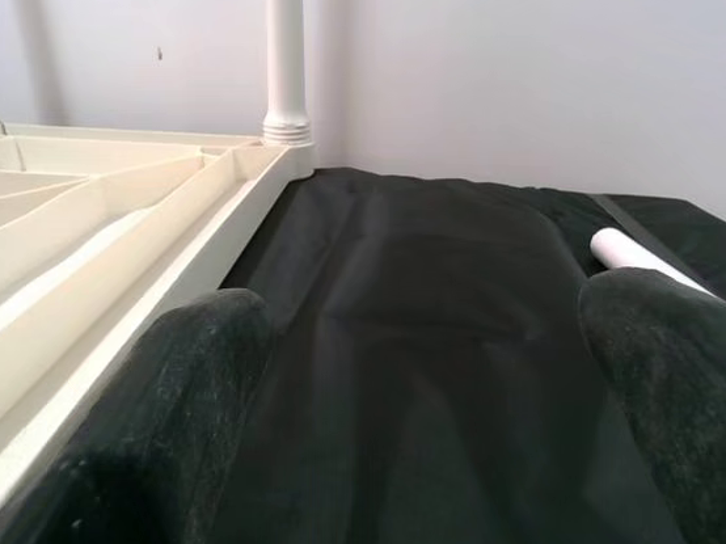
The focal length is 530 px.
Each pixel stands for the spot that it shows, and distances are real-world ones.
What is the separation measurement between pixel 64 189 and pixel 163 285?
153 mm

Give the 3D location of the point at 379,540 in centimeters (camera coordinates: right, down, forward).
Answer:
(0.6, 9.3, 18.6)

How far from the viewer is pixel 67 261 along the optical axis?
1.126ft

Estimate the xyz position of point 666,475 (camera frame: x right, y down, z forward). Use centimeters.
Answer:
(4.3, 2.9, 7.4)

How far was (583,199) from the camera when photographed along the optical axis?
1.760ft

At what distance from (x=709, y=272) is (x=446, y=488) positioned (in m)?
0.34

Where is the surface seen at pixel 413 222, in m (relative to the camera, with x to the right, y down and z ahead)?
(0.043, -0.044, 0.453)

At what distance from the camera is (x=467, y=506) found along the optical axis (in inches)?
7.84

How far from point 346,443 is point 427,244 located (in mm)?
216

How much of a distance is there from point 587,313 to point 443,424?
151mm

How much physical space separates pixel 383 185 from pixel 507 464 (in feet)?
1.21

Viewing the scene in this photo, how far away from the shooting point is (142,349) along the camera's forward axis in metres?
0.07

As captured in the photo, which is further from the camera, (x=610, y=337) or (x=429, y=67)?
(x=429, y=67)

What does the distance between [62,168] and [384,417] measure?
16.46 inches

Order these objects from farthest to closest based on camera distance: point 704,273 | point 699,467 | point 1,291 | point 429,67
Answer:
1. point 429,67
2. point 704,273
3. point 1,291
4. point 699,467

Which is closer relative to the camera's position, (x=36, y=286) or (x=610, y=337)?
(x=610, y=337)

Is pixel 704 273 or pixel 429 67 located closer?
pixel 704 273

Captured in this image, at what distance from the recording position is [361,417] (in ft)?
0.79

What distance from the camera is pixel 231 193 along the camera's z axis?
1.556ft

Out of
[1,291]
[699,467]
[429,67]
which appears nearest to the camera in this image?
[699,467]

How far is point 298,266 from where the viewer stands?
0.37m

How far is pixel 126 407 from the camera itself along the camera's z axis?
62 millimetres

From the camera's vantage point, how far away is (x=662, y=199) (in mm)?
548
